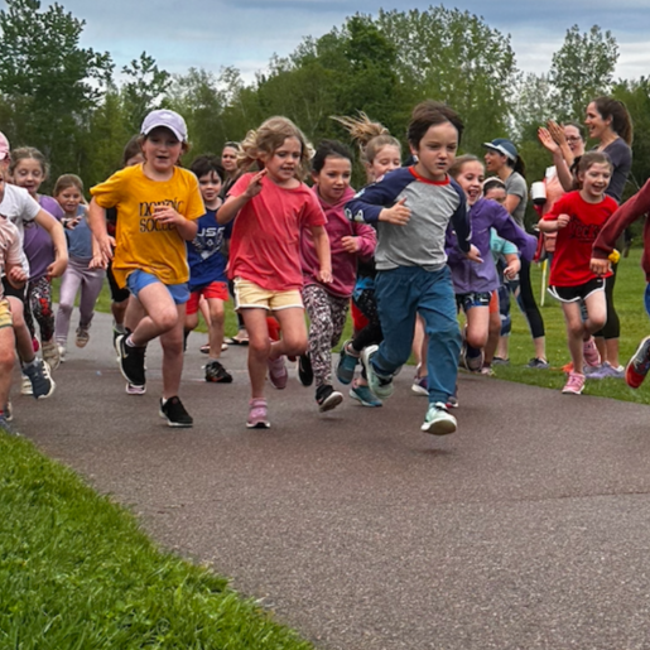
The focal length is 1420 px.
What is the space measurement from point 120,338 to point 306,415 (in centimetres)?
213

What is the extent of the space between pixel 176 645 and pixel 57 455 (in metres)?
3.81

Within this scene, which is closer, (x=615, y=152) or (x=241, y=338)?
(x=615, y=152)

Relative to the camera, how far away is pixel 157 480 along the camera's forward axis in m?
6.80

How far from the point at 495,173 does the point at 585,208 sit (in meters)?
2.35

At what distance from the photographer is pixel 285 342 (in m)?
8.94

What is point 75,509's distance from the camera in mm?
5673

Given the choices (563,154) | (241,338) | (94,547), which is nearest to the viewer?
(94,547)

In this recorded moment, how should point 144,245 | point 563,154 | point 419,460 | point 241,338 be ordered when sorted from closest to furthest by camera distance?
1. point 419,460
2. point 144,245
3. point 563,154
4. point 241,338

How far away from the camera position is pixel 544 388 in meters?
10.9

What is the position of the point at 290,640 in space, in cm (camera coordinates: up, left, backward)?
(-90, 10, -408)

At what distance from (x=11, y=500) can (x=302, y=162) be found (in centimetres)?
440

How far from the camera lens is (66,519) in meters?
5.45

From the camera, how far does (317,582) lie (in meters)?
4.87

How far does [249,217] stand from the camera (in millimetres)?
9034

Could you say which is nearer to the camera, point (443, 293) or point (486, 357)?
point (443, 293)

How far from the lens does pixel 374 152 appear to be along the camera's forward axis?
1041 cm

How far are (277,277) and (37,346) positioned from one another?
2236 millimetres

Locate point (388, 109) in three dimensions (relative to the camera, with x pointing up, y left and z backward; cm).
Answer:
(1187, -347, -7762)

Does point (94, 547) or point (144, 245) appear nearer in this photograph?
point (94, 547)

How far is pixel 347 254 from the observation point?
33.6ft

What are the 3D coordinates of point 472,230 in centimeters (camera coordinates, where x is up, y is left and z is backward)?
(76, -118, -1131)

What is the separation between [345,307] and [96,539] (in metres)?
5.39
